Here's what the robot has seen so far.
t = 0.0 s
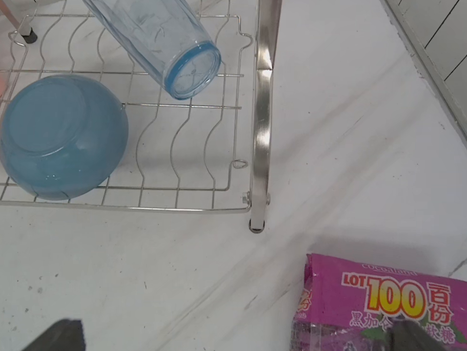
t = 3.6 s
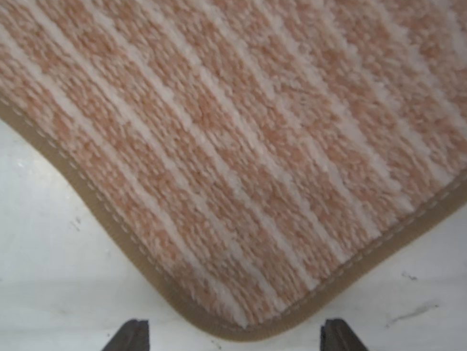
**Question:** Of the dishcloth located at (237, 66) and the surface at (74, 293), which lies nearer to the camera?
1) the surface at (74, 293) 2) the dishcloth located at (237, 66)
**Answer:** 2

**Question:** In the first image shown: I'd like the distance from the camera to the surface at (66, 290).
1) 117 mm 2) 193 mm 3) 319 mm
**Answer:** 3

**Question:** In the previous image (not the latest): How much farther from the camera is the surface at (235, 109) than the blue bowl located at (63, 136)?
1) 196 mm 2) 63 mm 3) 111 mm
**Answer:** 3

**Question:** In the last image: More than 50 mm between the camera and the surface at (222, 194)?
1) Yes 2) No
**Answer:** 1

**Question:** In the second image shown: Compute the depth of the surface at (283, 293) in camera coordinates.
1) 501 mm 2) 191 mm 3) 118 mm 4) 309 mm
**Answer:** 3

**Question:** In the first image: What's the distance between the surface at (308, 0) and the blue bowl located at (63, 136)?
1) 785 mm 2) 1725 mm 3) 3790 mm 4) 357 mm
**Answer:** 4

